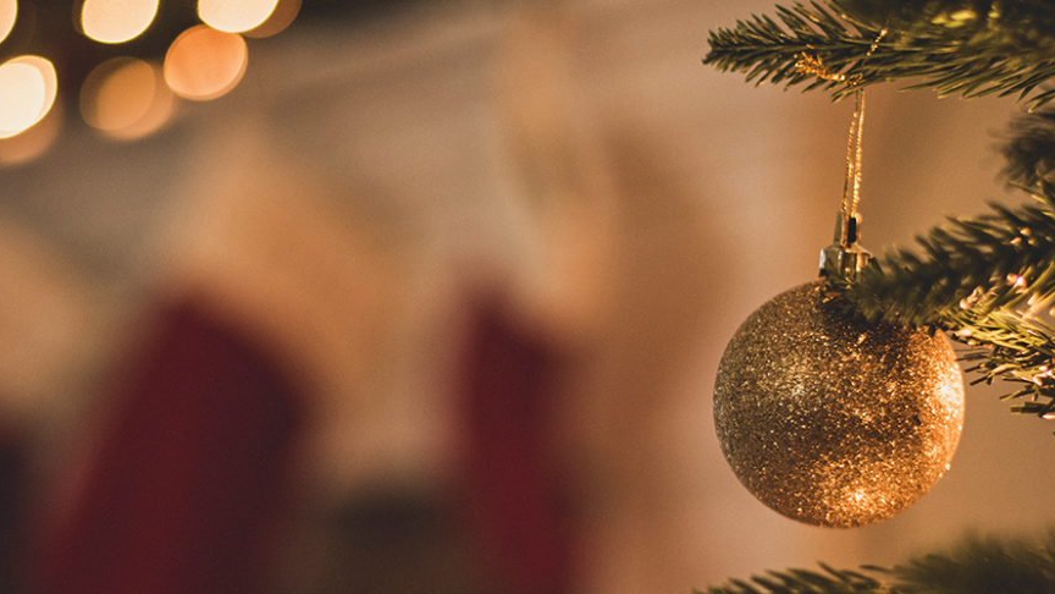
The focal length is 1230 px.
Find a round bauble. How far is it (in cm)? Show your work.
Position in the image: (835, 410)
Edge pixels: (718, 367), (954, 454)
Span in the image = √((954 - 718)² + (454 - 367)²) = 252 px
Physical span ≈ 6.0 cm
Depth = focal length × physical span / span in the image = 1230 × 6.0 / 252 = 29.3 cm
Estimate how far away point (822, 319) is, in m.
0.294
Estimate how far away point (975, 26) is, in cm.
23.9
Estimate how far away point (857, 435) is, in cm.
28.8
